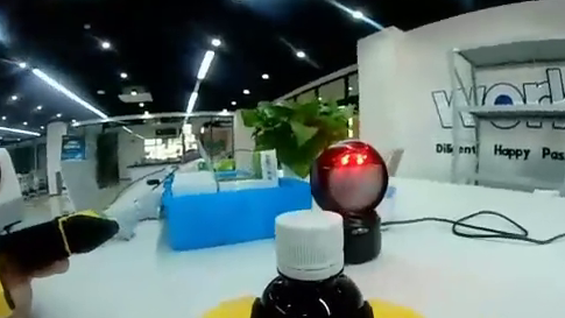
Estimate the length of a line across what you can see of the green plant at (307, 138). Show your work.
Actual span ≈ 24.9 cm
Endpoints: (255, 140), (346, 137)
Span in pixels = √((346 - 255)² + (140 - 137)²) = 91 px
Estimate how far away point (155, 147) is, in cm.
505.3
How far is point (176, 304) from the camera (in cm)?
17.4
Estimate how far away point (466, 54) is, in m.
1.704
